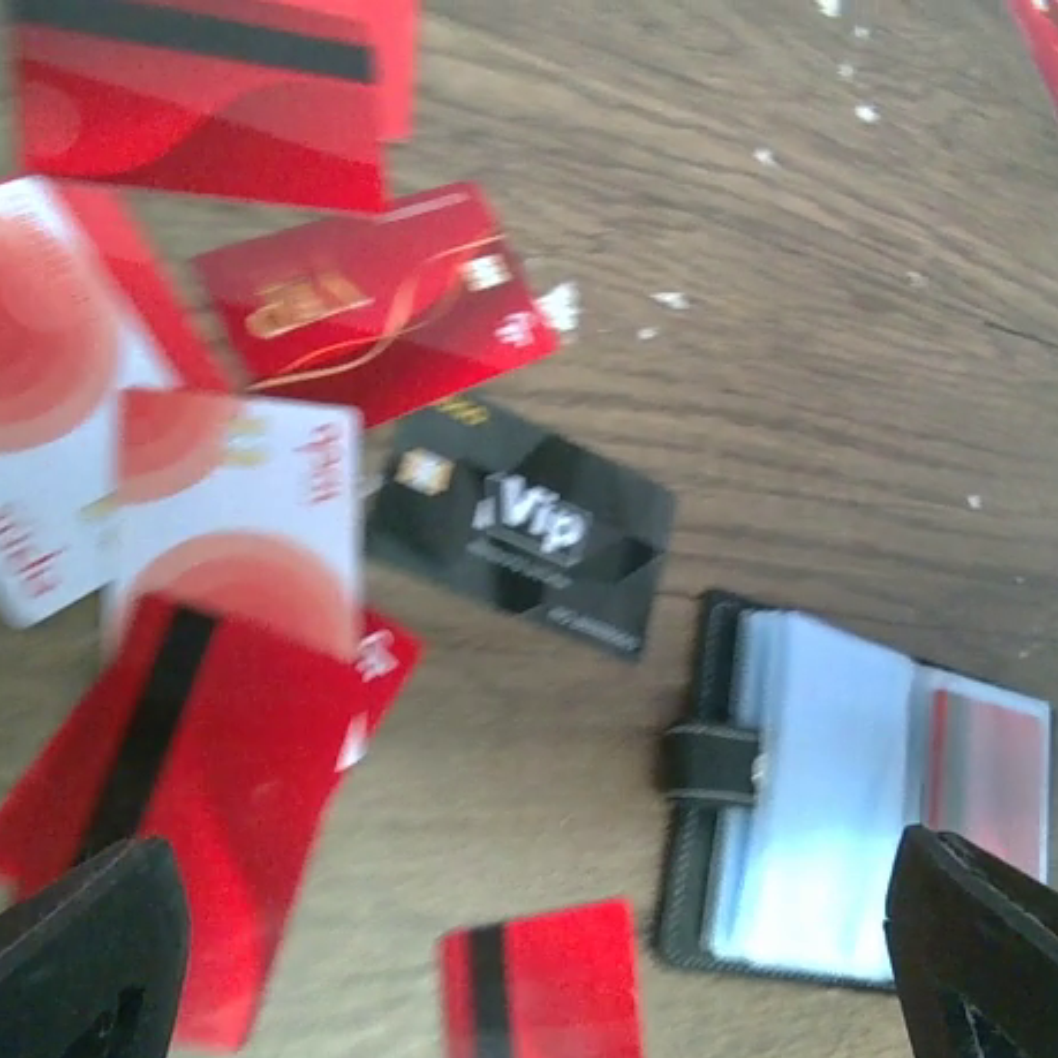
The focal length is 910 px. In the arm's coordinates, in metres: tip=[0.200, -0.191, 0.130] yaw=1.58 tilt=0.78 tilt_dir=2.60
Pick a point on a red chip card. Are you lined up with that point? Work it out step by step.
Red chip card: pixel (203, 743)
Where the gripper would land if it went straight down: (287, 821)
Offset right in the picture ≈ -0.019 m
Offset up in the picture ≈ 0.017 m
Picture right, in the arm's axes = (cos(yaw), sin(yaw)) = (cos(1.58), sin(1.58)) = (-0.009, 1.000)
Picture up, in the arm's axes = (-sin(yaw), cos(yaw)) = (-1.000, -0.009)
Move = offset right · picture right + offset up · picture up = -0.019 · (-0.009, 1.000) + 0.017 · (-1.000, -0.009) = (-0.017, -0.019) m
Goal = tip + move = (0.200, -0.191) + (-0.017, -0.019) = (0.183, -0.210) m
Length of the move = √((-0.017)² + (-0.019)²) = 0.025 m
Lined up (within 0.02 m)? 0.025 ≥ 0.02, so no
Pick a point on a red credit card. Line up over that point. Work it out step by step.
Red credit card: pixel (208, 97)
Where the gripper would land if it went straight down: (287, 821)
Offset right in the picture ≈ -0.028 m
Offset up in the picture ≈ 0.172 m
Picture right, in the arm's axes = (cos(yaw), sin(yaw)) = (cos(1.58), sin(1.58)) = (-0.009, 1.000)
Picture up, in the arm's axes = (-sin(yaw), cos(yaw)) = (-1.000, -0.009)
Move = offset right · picture right + offset up · picture up = -0.028 · (-0.009, 1.000) + 0.172 · (-1.000, -0.009) = (-0.172, -0.030) m
Goal = tip + move = (0.200, -0.191) + (-0.172, -0.030) = (0.028, -0.221) m
Length of the move = √((-0.172)² + (-0.030)²) = 0.175 m
Already lined up (within 0.02 m)? 0.175 ≥ 0.02, so no
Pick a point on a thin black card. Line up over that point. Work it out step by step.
Thin black card: pixel (494, 508)
Where the gripper would land if it went straight down: (287, 821)
Offset right in the picture ≈ 0.050 m
Offset up in the picture ≈ 0.078 m
Picture right, in the arm's axes = (cos(yaw), sin(yaw)) = (cos(1.58), sin(1.58)) = (-0.009, 1.000)
Picture up, in the arm's axes = (-sin(yaw), cos(yaw)) = (-1.000, -0.009)
Move = offset right · picture right + offset up · picture up = 0.050 · (-0.009, 1.000) + 0.078 · (-1.000, -0.009) = (-0.078, 0.049) m
Goal = tip + move = (0.200, -0.191) + (-0.078, 0.049) = (0.122, -0.142) m
Length of the move = √((-0.078)² + 0.049²) = 0.092 m
Already lined up (within 0.02 m)? 0.092 ≥ 0.02, so no
